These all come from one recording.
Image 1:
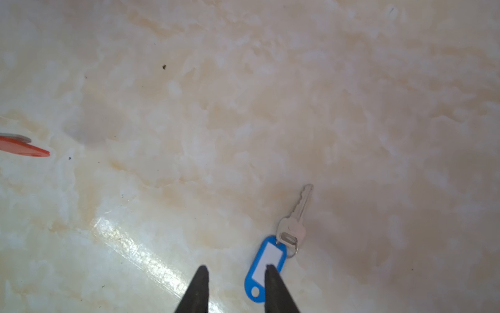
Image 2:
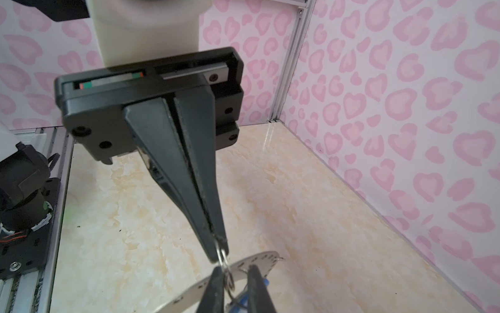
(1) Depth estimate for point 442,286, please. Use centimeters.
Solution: 46.9
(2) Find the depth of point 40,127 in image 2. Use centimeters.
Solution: 55.8
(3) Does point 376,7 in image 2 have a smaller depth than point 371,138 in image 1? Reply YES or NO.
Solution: NO
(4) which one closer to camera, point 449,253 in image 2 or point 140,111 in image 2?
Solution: point 140,111 in image 2
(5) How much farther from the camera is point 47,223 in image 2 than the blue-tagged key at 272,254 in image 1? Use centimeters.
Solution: 18.9
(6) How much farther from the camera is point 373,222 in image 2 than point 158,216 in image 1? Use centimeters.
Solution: 38.3
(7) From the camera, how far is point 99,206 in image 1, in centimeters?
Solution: 18.2
